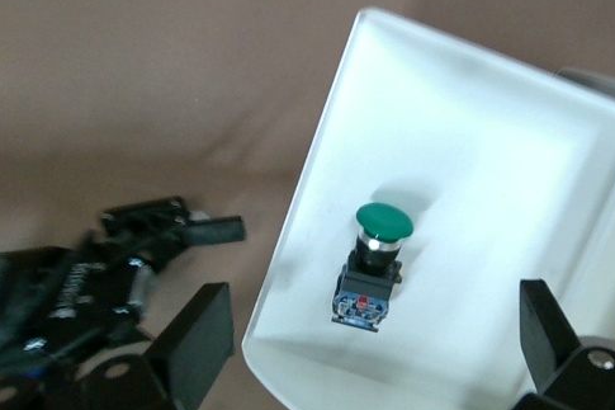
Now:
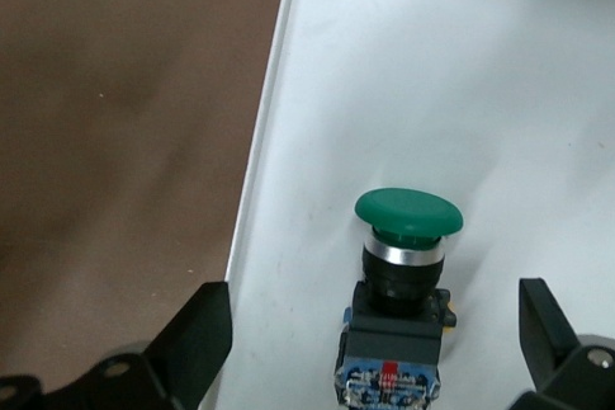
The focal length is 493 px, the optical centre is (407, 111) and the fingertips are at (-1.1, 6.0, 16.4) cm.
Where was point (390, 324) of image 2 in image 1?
[366, 277]
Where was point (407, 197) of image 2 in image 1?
[385, 212]
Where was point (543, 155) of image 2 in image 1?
[466, 197]
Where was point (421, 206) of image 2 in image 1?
[392, 219]
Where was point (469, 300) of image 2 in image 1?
[411, 269]
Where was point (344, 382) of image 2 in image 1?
[338, 303]
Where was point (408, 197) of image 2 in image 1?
[386, 212]
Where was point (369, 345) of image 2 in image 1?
[353, 286]
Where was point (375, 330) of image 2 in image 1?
[358, 279]
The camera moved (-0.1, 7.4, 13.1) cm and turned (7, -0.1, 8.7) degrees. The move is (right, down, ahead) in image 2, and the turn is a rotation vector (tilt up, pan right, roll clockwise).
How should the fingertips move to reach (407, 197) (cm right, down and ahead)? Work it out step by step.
Same point in image 1: (385, 212)
Lens distortion: small
Corrected for the turn = (385, 212) rotated by (-7, 0.1, -8.7) degrees = (406, 279)
Disparity in y = 279 - 197 = 82 px
Pixels from centre = 279 - 111 = 168 px
Depth = (focal length · move down - pixels from centre · move ahead) / disparity = (493 · 7.4 - 168 · 13.1) / 82 = (3648.2 - 2200.8) / 82 = 1447.4 / 82 = 17.7 cm
Right of the camera = (x - centre x) · depth / focal length = (407 - 407) · 17.7 / 493 = 0.0 cm
Down from the camera = (y - centre y) · depth / focal length = (197 - 111) · 17.7 / 493 = 3.1 cm
From the fingertips = (right, down, depth) - fingertips = (0.0, 3.1, 17.7) - (-1.1, 6.0, 16.4) = (1.1, -2.9, 1.3) cm
Would the fingertips close on that exact spot? no
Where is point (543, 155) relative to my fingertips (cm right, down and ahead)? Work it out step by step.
Same point in image 1: (466, 197)
Lens distortion: small
Corrected for the turn = (466, 197) rotated by (-7, 0.1, -8.7) degrees = (486, 250)
Disparity in y = 250 - 155 = 95 px
Pixels from centre = 250 - 111 = 139 px
Depth = (focal length · move down - pixels from centre · move ahead) / disparity = (493 · 7.4 - 139 · 13.1) / 95 = (3648.2 - 1820.9) / 95 = 1827.3 / 95 = 19.2 cm
Right of the camera = (x - centre x) · depth / focal length = (543 - 407) · 19.2 / 493 = 5.3 cm
Down from the camera = (y - centre y) · depth / focal length = (155 - 111) · 19.2 / 493 = 1.7 cm
From the fingertips = (right, down, depth) - fingertips = (5.3, 1.7, 19.2) - (-1.1, 6.0, 16.4) = (6.4, -4.3, 2.8) cm
Would the fingertips close on that exact spot? no
